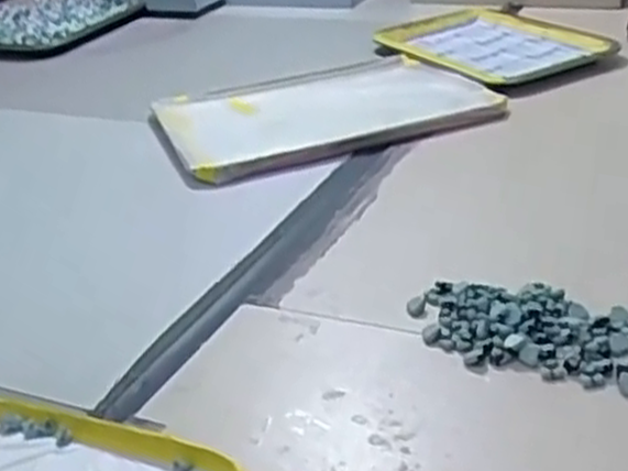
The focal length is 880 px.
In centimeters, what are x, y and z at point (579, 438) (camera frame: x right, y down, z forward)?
(13.3, 10.2, 43.6)

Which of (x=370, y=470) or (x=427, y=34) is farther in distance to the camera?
(x=427, y=34)

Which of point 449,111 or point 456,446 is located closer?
point 456,446

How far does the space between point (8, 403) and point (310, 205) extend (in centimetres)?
29.6

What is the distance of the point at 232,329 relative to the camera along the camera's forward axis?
0.55 meters

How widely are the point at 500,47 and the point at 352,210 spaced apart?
439mm

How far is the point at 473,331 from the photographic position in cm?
51.4

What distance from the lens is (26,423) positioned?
1.563 ft

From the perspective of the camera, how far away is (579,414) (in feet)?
1.48

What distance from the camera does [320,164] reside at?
0.78 m

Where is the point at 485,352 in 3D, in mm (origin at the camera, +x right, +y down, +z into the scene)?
(98, 67, 497)

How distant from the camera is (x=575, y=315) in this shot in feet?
1.69

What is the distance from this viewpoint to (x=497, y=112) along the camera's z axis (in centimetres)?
83.8

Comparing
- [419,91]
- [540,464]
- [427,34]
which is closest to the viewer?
[540,464]

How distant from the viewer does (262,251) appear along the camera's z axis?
631mm

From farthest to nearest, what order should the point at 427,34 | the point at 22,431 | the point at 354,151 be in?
1. the point at 427,34
2. the point at 354,151
3. the point at 22,431

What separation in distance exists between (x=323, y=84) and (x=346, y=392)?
509 millimetres

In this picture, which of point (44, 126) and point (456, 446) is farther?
point (44, 126)

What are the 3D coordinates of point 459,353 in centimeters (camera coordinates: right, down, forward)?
(8.4, 6.9, 50.5)

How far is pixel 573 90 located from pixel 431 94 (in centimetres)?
15.0

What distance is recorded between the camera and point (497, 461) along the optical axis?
0.42m

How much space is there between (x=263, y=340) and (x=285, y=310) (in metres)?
0.04

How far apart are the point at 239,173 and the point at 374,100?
213mm
